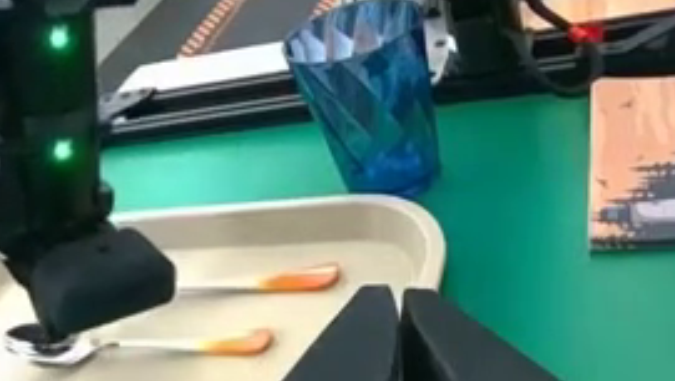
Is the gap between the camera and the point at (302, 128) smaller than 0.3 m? No
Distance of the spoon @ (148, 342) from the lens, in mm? 478 mm
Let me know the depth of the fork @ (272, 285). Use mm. 487 mm
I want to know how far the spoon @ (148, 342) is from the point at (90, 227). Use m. 0.088 m
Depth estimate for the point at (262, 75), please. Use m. 0.716 m
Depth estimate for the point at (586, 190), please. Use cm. 48.5 cm
